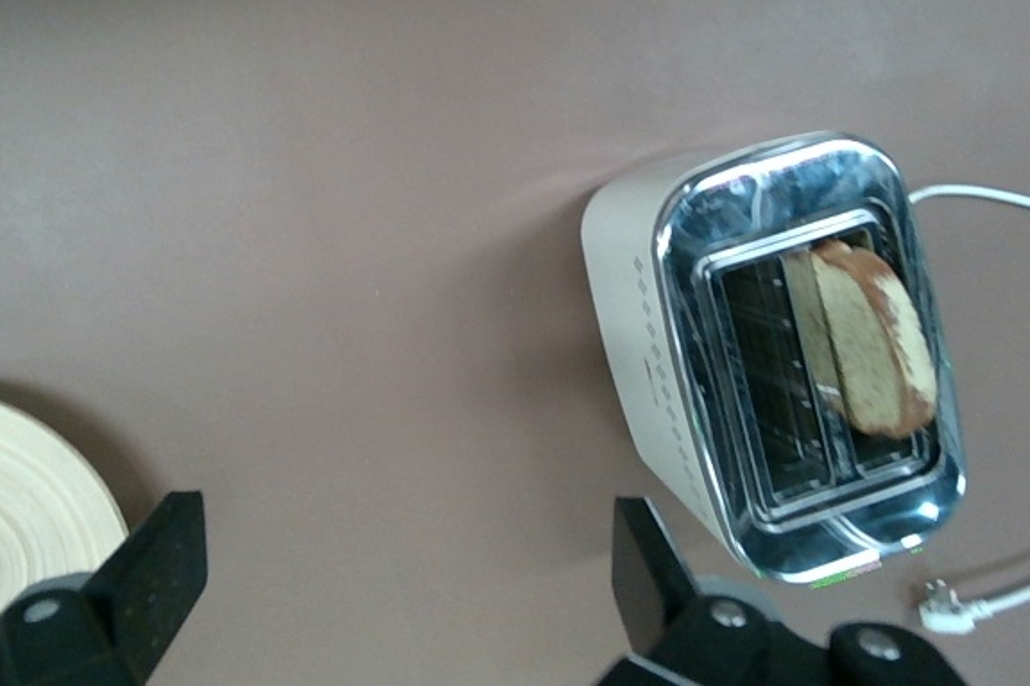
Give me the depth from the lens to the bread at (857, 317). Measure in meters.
0.354 m

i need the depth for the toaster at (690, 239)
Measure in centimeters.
37.2 cm

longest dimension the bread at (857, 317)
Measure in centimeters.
10.7 cm

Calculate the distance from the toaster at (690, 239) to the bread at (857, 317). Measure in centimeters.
9.2 cm

